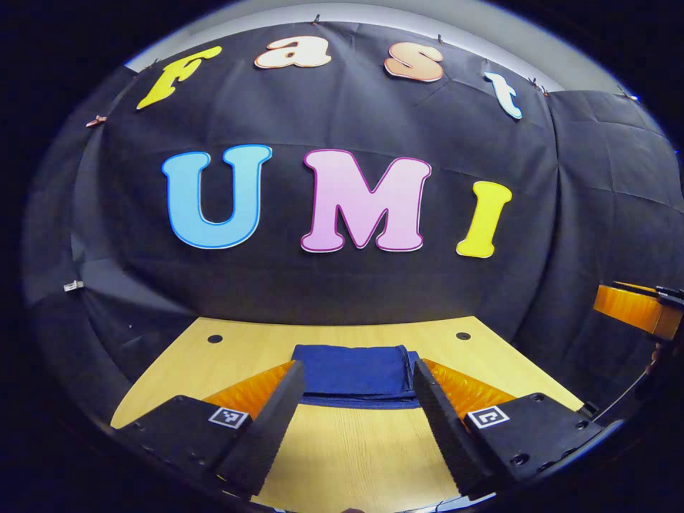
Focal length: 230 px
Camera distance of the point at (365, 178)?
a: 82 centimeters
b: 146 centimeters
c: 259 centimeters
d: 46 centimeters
d: 46 centimeters

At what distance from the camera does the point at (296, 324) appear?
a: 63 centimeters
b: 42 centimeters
a: 63 centimeters

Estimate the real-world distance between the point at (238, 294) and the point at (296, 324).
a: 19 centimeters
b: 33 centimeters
a: 19 centimeters

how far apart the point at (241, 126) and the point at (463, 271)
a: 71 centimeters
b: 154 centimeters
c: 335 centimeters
a: 71 centimeters

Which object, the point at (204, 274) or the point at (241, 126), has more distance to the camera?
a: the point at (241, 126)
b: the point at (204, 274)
b: the point at (204, 274)

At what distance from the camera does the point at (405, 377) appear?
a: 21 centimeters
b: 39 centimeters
b: 39 centimeters

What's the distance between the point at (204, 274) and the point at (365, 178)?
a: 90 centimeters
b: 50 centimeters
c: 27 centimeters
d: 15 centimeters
b: 50 centimeters

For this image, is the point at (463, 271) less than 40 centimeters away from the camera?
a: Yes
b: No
b: No

